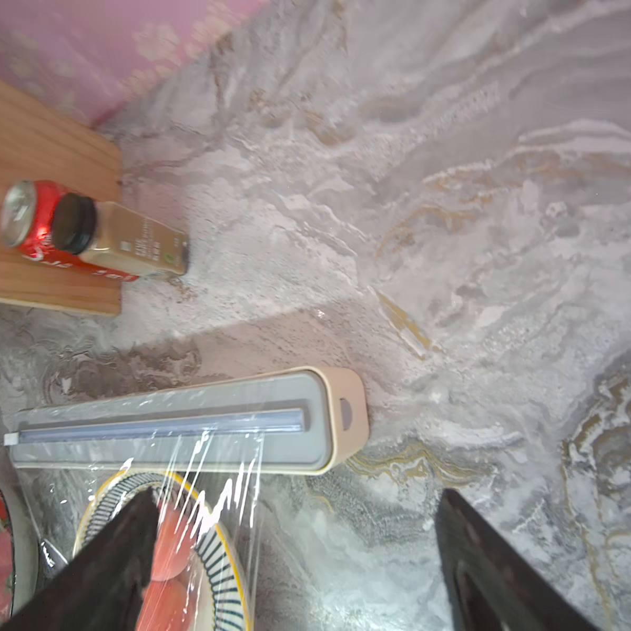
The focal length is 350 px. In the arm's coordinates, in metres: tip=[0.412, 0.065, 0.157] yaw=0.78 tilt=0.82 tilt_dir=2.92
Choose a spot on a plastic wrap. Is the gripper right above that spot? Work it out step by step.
Plastic wrap: at (217, 492)
Going straight down, the gripper lands at: (413, 442)
Offset right in the image ~ -0.159 m
Offset up in the image ~ -0.050 m
Image right, in the arm's axes = (cos(yaw), sin(yaw)) = (cos(0.78), sin(0.78)) = (0.711, 0.703)
Image up, in the arm's axes = (-sin(yaw), cos(yaw)) = (-0.703, 0.711)
Move = offset right * image right + offset up * image up = -0.159 * (0.711, 0.703) + (-0.050) * (-0.703, 0.711) = (-0.078, -0.147) m
Goal = tip + move = (0.412, 0.065) + (-0.078, -0.147) = (0.334, -0.082) m
Length of the move = sqrt((-0.078)**2 + (-0.147)**2) = 0.166 m
Lined up (within 0.02 m)? 0.166 >= 0.02, so no
